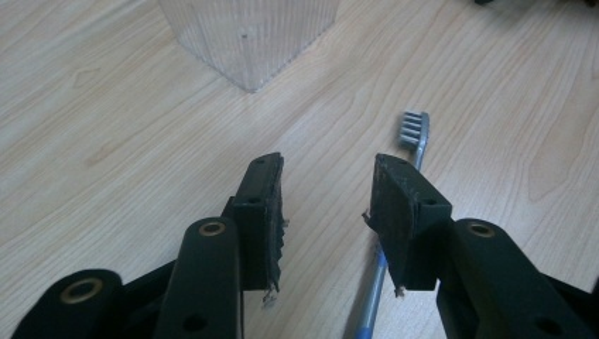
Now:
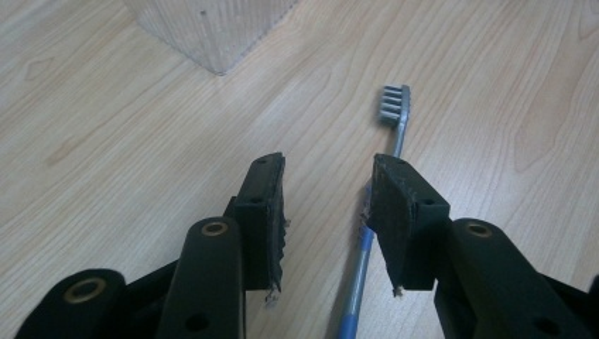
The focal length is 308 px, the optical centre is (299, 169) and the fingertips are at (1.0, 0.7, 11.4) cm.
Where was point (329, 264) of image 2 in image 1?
[346, 278]
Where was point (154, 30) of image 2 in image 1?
[193, 48]
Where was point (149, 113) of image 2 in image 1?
[182, 124]
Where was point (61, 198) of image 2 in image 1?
[97, 197]
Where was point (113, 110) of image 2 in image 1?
[150, 119]
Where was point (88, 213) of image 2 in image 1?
[120, 213]
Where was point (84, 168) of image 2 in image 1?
[120, 171]
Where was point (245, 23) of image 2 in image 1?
[277, 47]
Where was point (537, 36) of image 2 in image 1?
[551, 73]
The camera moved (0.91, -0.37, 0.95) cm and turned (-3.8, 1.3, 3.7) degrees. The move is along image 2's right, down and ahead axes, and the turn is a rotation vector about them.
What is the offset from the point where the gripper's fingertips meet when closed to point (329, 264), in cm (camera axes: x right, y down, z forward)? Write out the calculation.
In image 1: (346, 278)
Lens distortion: small
Without the rotation = (346, 278) rotated by (3.8, -1.3, -3.7) degrees = (344, 252)
Parallax in x = 344 − 329 = 15 px
Pixels from centre = 344 − 299 = 45 px
Depth = (focal length × move right − pixels from centre × move ahead) ÷ parallax = (308 × 0.91 − 45 × 0.95) ÷ 15 = (280.28 − 42.75) ÷ 15 = 237.53 ÷ 15 = 15.8 cm
Right of the camera = (x − centre x) × depth ÷ focal length = (329 − 299) × 15.8 ÷ 308 = 1.5 cm
Down from the camera = (y − centre y) × depth ÷ focal length = (264 − 169) × 15.8 ÷ 308 = 4.9 cm
From the fingertips = (right, down, depth) − fingertips = (1.5, 4.9, 15.8) − (1.0, 0.7, 11.4) = (0.5, 4.2, 4.4) cm
Would the fingertips close on that exact spot? no
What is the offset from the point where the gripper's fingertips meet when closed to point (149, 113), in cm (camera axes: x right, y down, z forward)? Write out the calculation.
In image 1: (182, 124)
Lens distortion: small, but the point shifts too little to triangulate reliably
Estimated depth ≈ 18.6 cm
Right of the camera = (x − centre x) × depth ÷ focal length = (149 − 299) × 18.6 ÷ 308 = -9.1 cm
Down from the camera = (y − centre y) × depth ÷ focal length = (113 − 169) × 18.6 ÷ 308 = -3.4 cm
From the fingertips = (right, down, depth) − fingertips = (-9.1, -3.4, 18.6) − (1.0, 0.7, 11.4) = (-10.1, -4.1, 7.2) cm
Would the fingertips close on that exact spot? no
